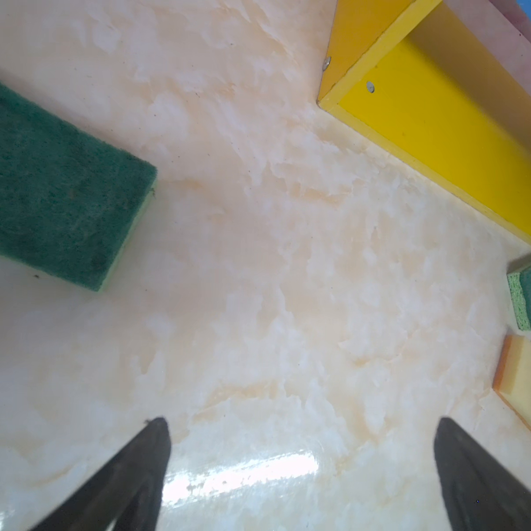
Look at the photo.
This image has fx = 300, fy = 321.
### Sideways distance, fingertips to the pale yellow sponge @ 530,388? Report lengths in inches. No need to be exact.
10 right

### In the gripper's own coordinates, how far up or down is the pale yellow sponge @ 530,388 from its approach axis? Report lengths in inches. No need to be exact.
7 down

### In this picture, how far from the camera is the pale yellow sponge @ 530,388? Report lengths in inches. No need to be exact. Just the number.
13

